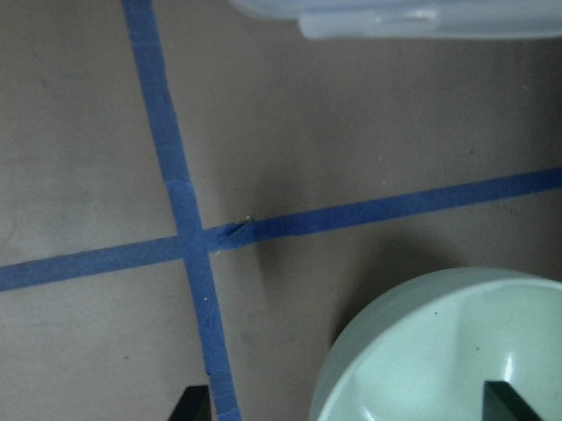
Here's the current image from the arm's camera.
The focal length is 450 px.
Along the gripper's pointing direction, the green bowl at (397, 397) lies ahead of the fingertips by 0.06 m.
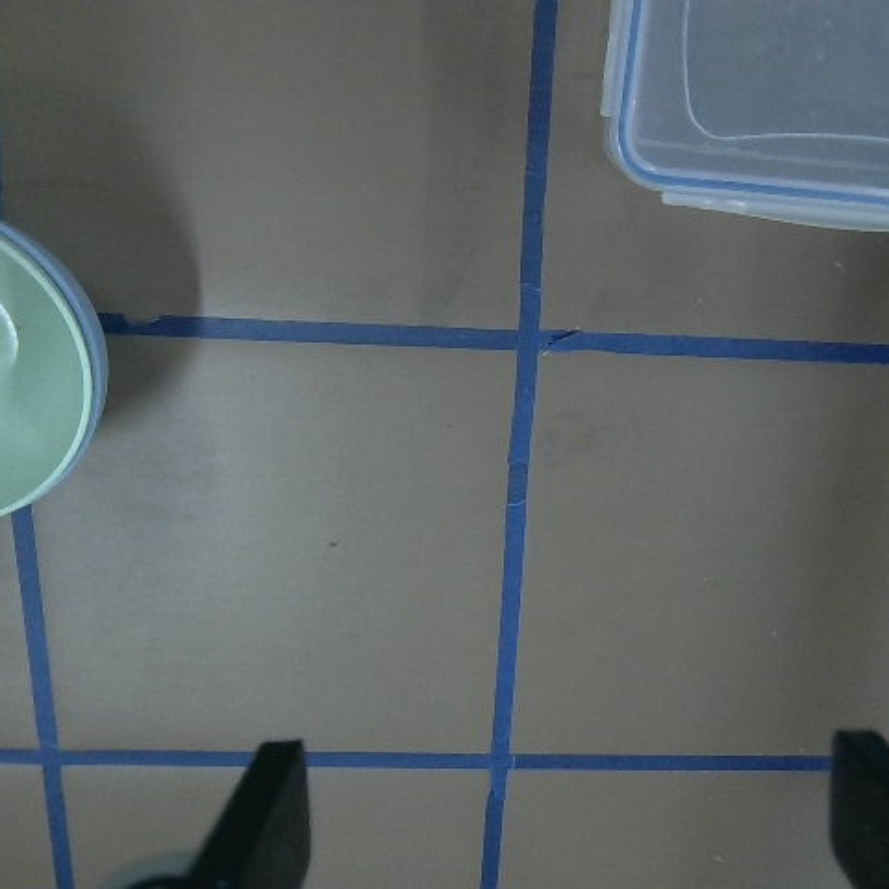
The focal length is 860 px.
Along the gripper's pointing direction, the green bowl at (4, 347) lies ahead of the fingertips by 0.25 m.
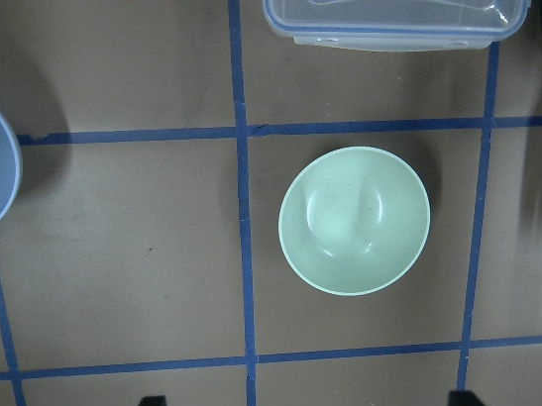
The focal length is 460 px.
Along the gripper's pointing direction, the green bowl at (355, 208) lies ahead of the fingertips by 0.30 m.
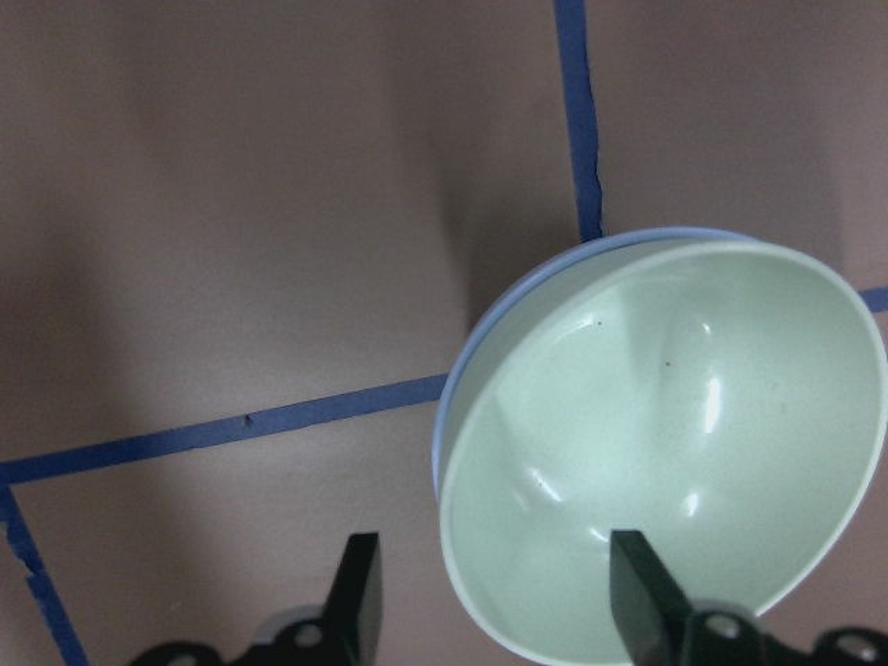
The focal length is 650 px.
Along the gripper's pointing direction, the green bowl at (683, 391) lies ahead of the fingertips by 0.08 m.
